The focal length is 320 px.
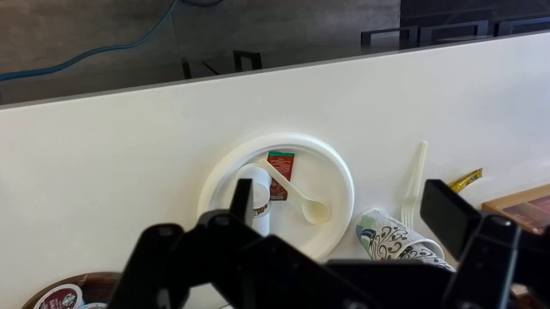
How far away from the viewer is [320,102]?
0.427m

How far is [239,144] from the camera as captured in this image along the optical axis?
41.4 cm

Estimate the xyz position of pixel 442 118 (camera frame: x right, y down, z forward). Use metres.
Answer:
(0.260, -0.058, 0.493)

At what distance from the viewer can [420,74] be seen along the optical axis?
456 millimetres

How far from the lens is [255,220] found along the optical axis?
1.335ft

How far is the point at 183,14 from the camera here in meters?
1.144

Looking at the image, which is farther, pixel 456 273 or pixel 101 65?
pixel 101 65

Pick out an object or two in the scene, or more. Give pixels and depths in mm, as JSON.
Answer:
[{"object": "white bench", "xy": [108, 171], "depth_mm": 380}]

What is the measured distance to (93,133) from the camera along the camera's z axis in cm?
36.3

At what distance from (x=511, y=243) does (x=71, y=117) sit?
400mm

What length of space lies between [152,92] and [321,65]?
8.40 inches

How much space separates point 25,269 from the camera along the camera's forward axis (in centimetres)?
38.8

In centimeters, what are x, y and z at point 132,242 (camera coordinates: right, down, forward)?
(-19.0, 11.5, 41.8)

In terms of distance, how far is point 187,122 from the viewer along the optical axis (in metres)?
0.388

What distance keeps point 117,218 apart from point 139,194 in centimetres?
4.3

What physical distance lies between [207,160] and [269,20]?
98.6 cm

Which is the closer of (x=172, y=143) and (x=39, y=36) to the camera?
(x=172, y=143)

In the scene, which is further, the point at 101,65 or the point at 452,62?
the point at 101,65
